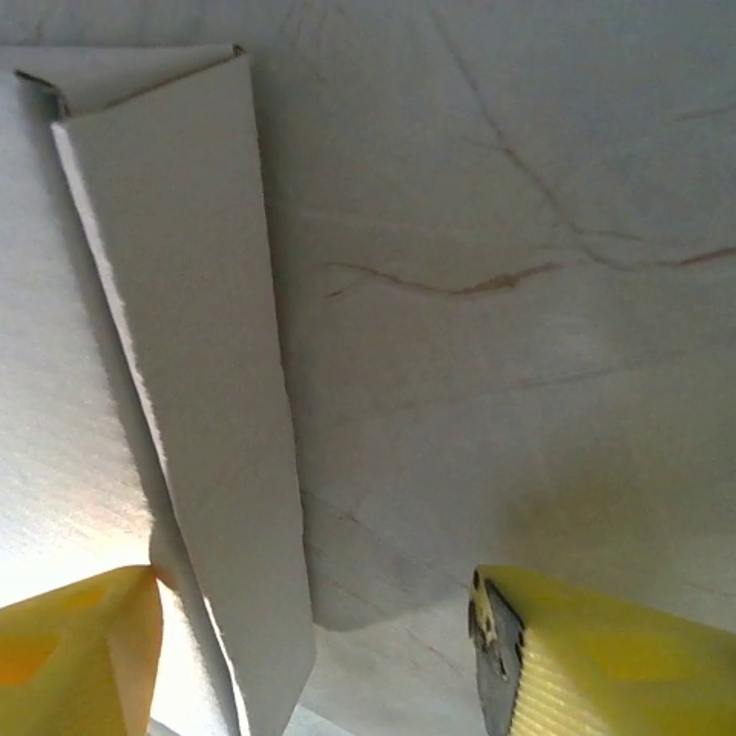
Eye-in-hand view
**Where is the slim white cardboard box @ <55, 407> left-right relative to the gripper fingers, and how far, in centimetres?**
left 3.5

